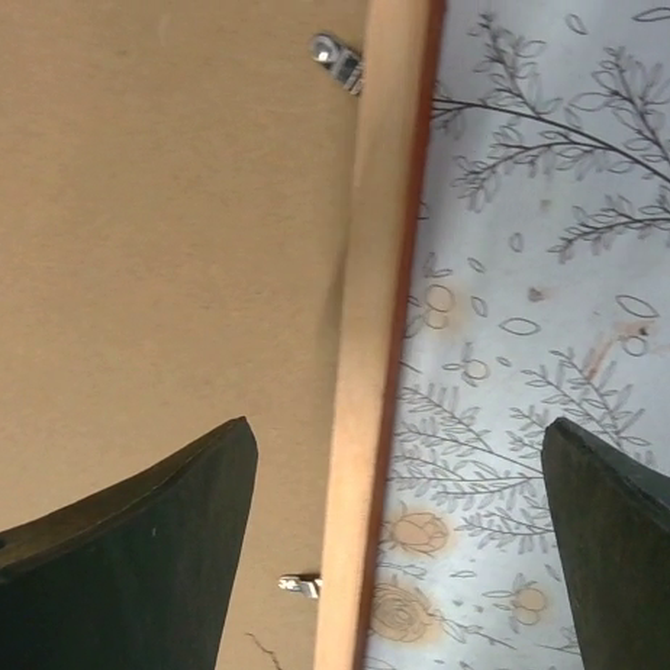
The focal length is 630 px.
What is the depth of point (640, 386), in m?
0.18
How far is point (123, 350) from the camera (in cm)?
21.2
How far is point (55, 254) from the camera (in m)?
0.21
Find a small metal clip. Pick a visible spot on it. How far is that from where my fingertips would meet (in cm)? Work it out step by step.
Where the fingertips would meet: at (397, 432), depth: about 14.9 cm
Small metal clip: at (337, 57), depth: about 16.4 cm
Forward = object depth - fingertip depth = 16.4 - 14.9 = 1.5 cm
Right of the fingertips: about -1.6 cm
Down from the fingertips: about -9.7 cm
Distance = sqrt(forward^2 + right^2 + down^2) = sqrt(1.5^2 + (-1.6)^2 + (-9.7)^2) = 9.9 cm
